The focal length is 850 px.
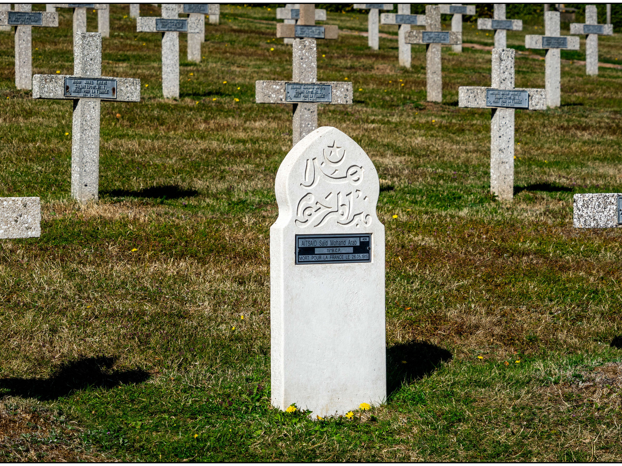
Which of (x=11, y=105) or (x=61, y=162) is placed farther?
(x=11, y=105)

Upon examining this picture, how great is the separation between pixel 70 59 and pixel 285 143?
9.17m

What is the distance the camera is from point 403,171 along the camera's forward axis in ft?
45.7

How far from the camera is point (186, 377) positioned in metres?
5.97

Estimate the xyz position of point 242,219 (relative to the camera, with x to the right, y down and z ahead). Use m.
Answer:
(-0.81, -0.16, 10.20)

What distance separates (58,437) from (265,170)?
8.77m

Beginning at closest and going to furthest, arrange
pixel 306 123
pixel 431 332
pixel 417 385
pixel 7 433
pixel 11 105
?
pixel 7 433 → pixel 417 385 → pixel 431 332 → pixel 306 123 → pixel 11 105

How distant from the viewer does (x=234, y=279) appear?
817 cm

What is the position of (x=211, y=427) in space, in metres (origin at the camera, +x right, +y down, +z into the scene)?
(-0.61, 1.19, 5.20)

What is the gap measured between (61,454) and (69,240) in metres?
4.46

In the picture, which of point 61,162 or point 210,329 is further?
point 61,162

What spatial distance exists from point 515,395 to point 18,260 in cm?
494

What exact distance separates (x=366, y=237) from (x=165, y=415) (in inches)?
66.6

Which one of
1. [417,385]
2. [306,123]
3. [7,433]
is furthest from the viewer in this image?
[306,123]

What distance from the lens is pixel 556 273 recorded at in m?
8.89

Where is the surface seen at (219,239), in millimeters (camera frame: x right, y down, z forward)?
(-1001, 69, 9349)

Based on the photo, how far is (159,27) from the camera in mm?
17722

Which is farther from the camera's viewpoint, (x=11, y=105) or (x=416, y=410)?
(x=11, y=105)

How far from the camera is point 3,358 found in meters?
6.14

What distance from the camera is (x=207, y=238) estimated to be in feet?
30.5

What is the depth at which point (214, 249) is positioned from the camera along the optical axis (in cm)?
900

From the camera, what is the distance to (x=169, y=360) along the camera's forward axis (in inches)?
249

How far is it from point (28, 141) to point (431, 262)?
7.87m
